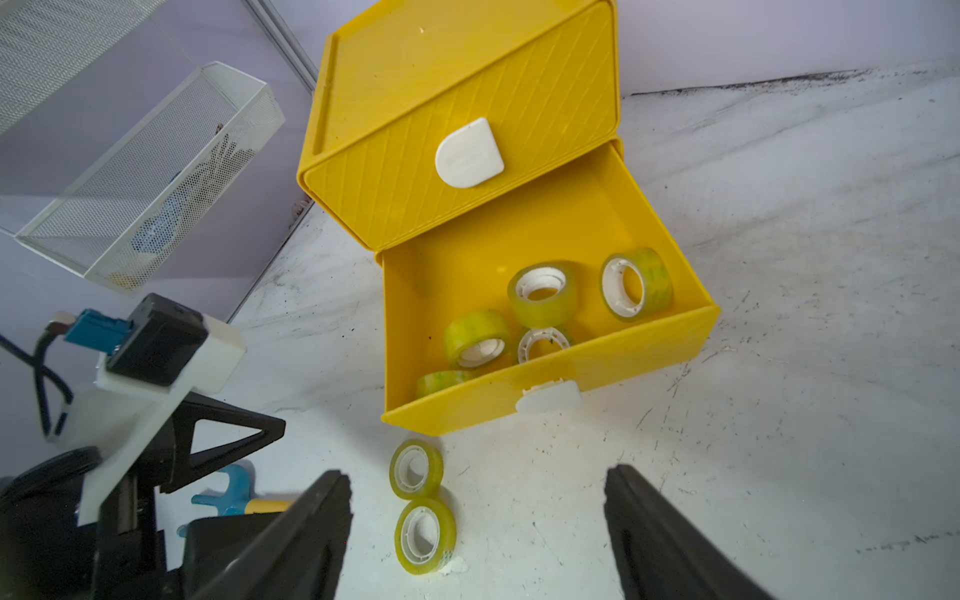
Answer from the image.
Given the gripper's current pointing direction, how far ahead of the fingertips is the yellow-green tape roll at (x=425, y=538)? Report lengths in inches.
4.1 in or so.
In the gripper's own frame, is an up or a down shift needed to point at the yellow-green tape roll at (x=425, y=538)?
It's down.
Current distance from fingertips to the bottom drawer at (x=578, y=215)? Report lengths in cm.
Roughly 23.3 cm.
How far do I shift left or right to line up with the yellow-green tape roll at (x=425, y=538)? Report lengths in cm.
That's 4.2 cm to the left.
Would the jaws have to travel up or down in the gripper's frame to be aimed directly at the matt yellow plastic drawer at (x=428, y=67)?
You'd move up.
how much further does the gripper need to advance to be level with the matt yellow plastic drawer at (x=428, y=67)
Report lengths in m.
Around 0.175 m to go.
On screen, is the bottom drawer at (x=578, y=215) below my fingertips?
No.
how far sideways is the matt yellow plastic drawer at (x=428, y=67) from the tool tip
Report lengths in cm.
Should be 3.0 cm to the left.
